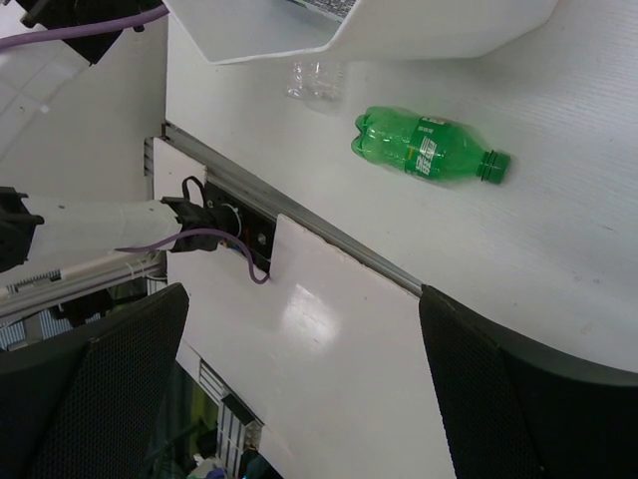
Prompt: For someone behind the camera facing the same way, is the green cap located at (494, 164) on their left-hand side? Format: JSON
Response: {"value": "no"}

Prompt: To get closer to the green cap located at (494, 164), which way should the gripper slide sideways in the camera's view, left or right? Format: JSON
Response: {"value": "right"}

